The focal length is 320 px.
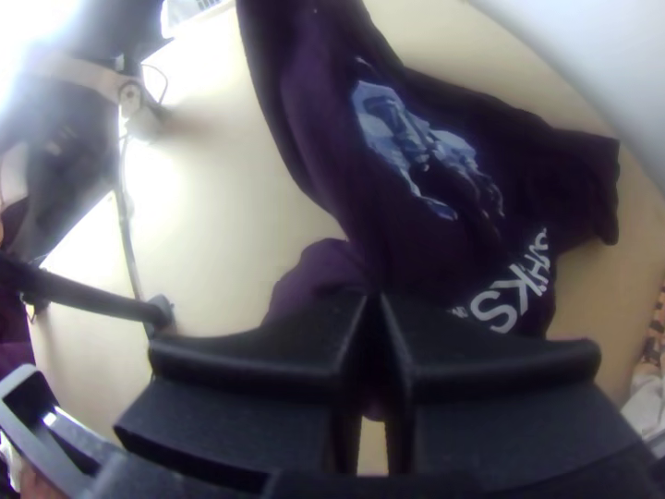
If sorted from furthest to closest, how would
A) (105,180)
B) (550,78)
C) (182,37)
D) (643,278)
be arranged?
1. (182,37)
2. (105,180)
3. (550,78)
4. (643,278)

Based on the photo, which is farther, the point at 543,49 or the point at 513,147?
the point at 543,49

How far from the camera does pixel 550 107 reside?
1.223ft

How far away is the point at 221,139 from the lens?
17.59 inches

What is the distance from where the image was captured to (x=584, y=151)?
12.41 inches

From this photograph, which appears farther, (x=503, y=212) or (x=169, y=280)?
(x=169, y=280)

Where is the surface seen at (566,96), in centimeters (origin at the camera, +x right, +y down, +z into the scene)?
(38.4, -24.7, 37.3)

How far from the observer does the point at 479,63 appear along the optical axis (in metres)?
0.415

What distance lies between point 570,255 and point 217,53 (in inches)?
27.67

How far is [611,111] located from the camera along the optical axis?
449mm

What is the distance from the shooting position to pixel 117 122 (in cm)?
51.1

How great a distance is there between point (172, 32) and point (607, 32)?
101.8 cm

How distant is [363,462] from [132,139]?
2.057 ft

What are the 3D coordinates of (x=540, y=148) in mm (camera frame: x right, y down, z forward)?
(268, -127, 331)

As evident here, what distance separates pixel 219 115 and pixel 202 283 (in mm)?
271

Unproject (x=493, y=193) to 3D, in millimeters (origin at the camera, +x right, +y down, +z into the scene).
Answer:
(178, -60, 316)

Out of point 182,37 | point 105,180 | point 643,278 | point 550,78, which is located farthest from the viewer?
point 182,37

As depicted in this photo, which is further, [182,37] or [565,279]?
[182,37]

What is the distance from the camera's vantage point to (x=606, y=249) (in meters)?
0.304

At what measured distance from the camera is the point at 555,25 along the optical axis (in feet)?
1.476

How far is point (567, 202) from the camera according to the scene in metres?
0.306

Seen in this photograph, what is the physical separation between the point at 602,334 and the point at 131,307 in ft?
1.883

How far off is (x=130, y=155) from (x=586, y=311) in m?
0.748
